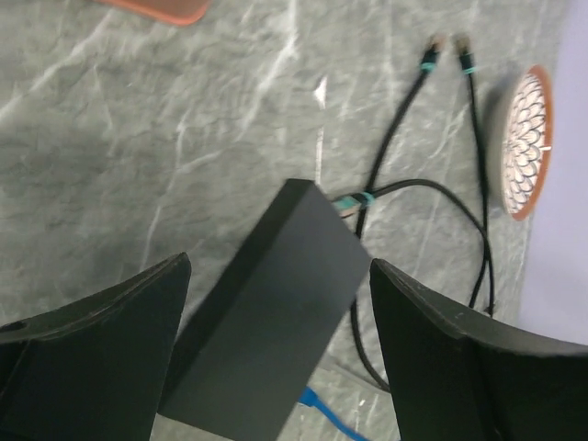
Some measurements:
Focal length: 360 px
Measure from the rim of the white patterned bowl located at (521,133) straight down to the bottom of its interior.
0.030 m
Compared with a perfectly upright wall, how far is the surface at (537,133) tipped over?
55 deg
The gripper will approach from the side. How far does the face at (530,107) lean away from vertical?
63 deg
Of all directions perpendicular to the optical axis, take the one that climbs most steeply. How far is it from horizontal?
43 deg
